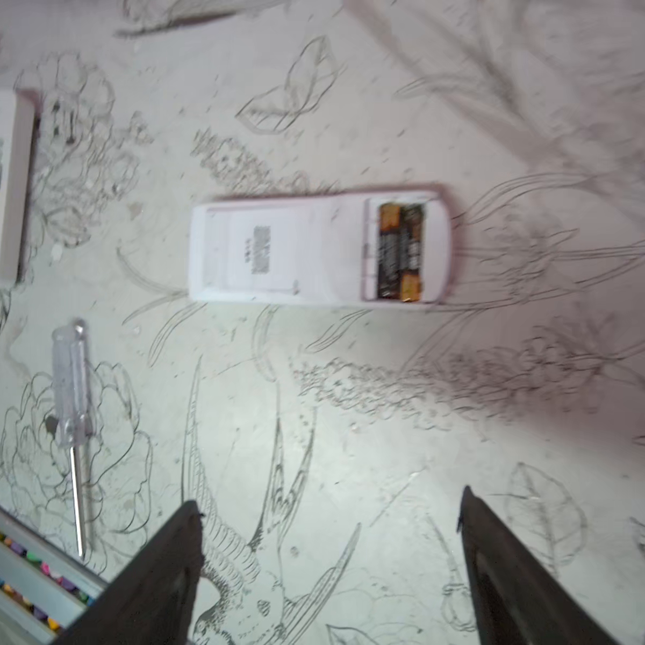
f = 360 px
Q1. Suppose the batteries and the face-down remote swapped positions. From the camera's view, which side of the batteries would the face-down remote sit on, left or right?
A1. right

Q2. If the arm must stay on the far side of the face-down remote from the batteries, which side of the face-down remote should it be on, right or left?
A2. left

